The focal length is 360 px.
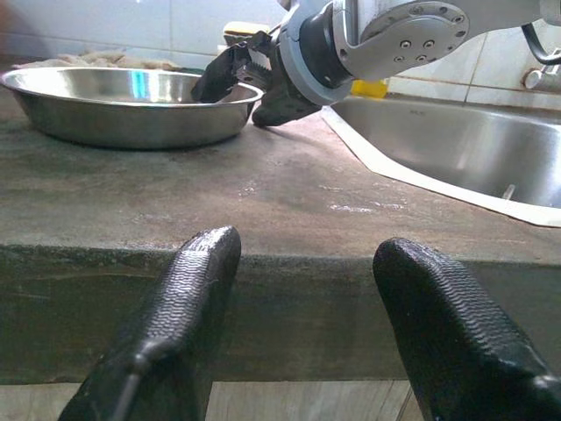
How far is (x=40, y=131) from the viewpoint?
0.238 m

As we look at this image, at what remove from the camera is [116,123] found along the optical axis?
0.205m

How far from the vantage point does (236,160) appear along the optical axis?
9.30 inches

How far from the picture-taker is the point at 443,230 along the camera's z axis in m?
0.175

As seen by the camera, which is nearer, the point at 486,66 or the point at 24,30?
the point at 24,30

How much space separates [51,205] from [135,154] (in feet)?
0.257

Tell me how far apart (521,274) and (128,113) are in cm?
21.4

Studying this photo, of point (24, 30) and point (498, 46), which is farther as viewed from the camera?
point (498, 46)

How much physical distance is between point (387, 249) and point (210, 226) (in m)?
0.080

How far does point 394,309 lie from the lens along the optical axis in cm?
9.2

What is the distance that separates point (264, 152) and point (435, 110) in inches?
19.14

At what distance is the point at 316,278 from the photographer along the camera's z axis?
0.143 meters

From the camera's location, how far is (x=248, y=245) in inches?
5.61

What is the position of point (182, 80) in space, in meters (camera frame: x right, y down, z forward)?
(-0.099, -0.125, 0.342)

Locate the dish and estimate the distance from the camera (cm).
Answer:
(115, 105), 19.4 cm

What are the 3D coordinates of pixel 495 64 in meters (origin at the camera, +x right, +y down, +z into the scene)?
(0.398, -0.275, 0.670)

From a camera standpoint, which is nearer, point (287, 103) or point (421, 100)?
point (287, 103)

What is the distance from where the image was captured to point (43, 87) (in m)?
0.271
